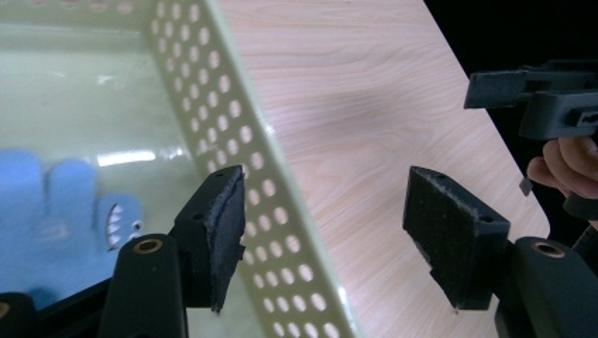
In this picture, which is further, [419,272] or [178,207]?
[419,272]

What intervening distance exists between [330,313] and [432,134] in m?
0.328

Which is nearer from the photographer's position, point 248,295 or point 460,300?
point 460,300

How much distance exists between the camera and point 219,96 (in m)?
0.170

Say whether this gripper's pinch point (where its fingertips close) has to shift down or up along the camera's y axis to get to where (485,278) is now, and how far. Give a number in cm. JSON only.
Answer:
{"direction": "down", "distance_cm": 1.8}

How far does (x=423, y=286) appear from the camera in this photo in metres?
0.294

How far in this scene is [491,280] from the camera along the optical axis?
0.071 m

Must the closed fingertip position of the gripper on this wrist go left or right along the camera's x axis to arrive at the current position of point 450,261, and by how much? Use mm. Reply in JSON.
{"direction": "right", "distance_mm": 29}

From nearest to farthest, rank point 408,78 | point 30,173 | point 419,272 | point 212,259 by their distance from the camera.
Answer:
point 212,259, point 30,173, point 419,272, point 408,78

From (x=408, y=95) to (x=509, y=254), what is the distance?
1.220 feet

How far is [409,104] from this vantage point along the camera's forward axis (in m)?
0.400

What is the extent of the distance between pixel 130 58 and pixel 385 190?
9.83 inches

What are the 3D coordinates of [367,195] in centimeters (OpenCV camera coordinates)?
(6.6, 2.5, 29.6)

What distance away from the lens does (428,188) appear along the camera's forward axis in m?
0.087

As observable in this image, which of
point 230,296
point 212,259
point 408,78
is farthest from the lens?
point 408,78

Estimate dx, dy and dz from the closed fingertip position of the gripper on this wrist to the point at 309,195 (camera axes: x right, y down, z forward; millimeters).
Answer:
(-1, 14, 144)

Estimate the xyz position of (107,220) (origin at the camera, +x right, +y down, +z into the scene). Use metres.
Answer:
(-0.098, 0.026, 0.156)

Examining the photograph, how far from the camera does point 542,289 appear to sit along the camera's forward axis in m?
0.053

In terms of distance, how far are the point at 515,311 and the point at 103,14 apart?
25.3 cm

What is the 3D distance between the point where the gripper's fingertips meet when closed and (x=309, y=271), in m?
0.054

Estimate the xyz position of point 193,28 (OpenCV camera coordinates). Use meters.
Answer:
(-0.060, -0.080, 0.173)

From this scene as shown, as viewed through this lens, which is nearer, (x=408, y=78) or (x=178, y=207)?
(x=178, y=207)

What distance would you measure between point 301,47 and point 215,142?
0.183 m

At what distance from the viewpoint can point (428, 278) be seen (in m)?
0.301

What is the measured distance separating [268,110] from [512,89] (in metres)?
0.180

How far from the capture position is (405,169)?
1.132 ft

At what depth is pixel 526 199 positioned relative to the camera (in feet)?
1.635
